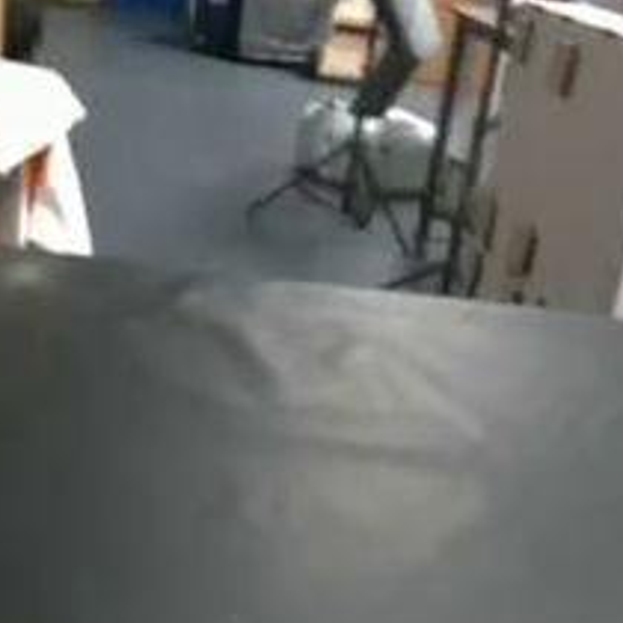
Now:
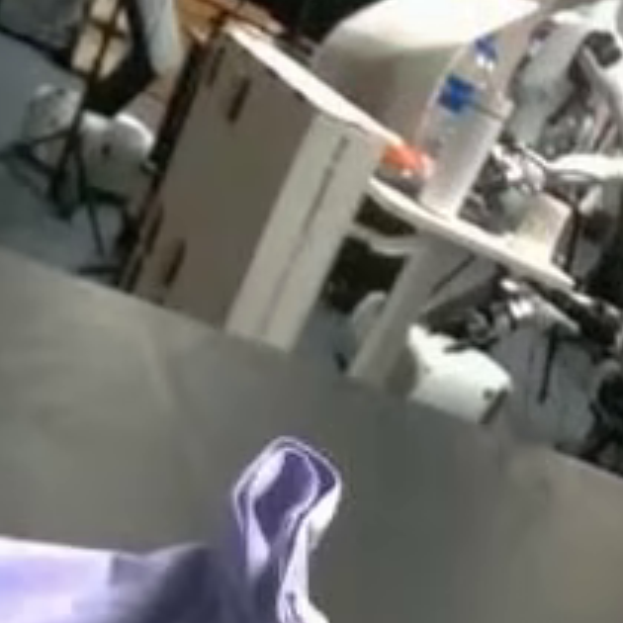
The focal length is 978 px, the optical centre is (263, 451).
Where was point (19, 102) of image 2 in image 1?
[288, 125]
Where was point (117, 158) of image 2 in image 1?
[397, 155]
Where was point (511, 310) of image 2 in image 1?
out of view
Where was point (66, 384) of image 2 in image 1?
out of view
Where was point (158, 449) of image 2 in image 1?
out of view
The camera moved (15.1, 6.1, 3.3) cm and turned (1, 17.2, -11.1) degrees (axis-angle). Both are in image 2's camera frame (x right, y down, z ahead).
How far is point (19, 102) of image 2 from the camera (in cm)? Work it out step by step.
In image 1: (288, 125)
Lens distortion: small
Without the rotation = (288, 125) rotated by (-1, -17.2, 11.1) degrees = (54, 117)
Shift in x = 54 − 19 = 35 px
Pixels from centre = 54 − 263 = -209 px
Depth = (focal length × move right − pixels from centre × move ahead) / shift = (978 × 15.1 − (-209) × 3.3) / 35 = (14767.8 − (-689.7)) / 35 = 15457.5 / 35 = 441.6 cm
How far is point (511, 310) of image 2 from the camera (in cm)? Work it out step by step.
In image 1: out of view, so can't triangulate
Depth by eye ≈ 230.4 cm
